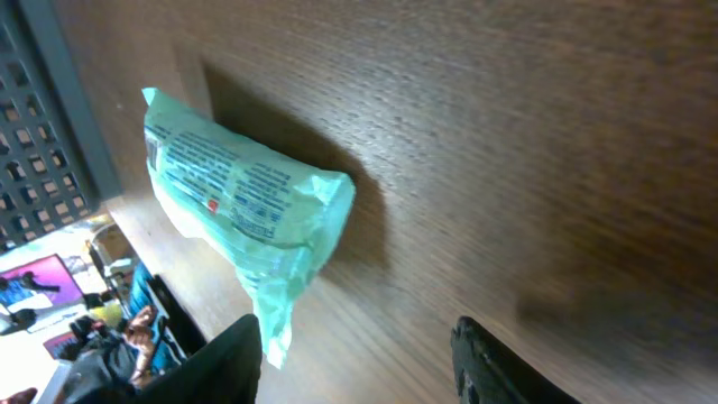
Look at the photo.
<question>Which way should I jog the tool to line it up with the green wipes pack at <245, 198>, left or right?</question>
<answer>left</answer>
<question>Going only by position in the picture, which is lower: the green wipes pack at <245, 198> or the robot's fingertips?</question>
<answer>the robot's fingertips</answer>
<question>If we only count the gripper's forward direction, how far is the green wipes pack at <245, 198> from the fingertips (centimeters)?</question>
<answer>4.5 cm</answer>
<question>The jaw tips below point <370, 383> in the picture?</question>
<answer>no</answer>
